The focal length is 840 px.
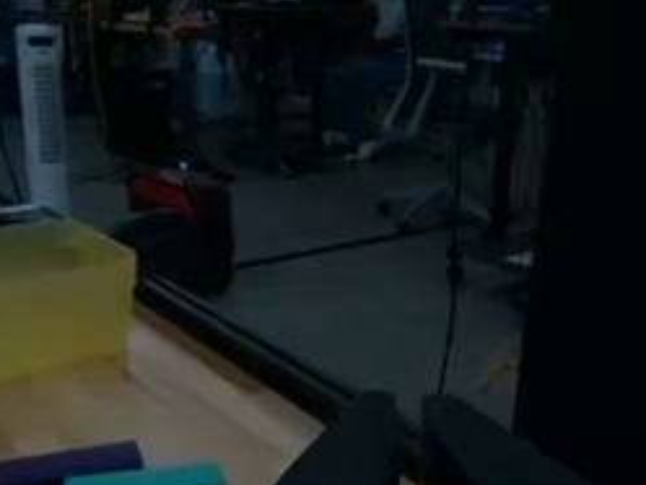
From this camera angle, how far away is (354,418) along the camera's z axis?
0.096 metres

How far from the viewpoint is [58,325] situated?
1.762 feet

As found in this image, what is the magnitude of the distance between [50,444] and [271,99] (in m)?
4.215

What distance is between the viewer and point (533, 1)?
2.885 metres

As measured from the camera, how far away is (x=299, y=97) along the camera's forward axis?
186.38 inches

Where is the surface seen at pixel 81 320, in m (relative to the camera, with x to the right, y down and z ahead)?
(-0.156, 0.051, 0.546)

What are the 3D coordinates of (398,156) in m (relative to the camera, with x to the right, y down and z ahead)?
(0.409, -0.457, 4.599)

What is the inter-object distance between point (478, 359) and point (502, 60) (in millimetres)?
1279

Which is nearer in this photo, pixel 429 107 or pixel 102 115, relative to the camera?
pixel 429 107

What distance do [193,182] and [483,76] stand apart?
1359mm

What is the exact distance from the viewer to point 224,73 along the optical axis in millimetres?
4753

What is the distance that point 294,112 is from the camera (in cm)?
476.1

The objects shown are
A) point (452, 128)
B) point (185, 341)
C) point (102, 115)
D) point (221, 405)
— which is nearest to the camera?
point (221, 405)

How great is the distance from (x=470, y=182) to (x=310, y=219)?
30.46 inches

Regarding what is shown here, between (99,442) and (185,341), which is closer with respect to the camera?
(99,442)

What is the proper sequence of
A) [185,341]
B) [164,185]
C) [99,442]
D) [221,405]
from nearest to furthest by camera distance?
1. [99,442]
2. [221,405]
3. [185,341]
4. [164,185]

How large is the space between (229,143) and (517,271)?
6.833 ft

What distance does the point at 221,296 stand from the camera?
2.989m

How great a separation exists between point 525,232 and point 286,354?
120.18 inches

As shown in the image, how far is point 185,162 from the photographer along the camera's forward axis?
4.405 m

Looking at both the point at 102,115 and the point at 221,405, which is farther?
the point at 102,115

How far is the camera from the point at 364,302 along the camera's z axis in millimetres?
2977

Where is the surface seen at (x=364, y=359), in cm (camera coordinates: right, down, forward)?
(12.5, 35.1, 251.2)
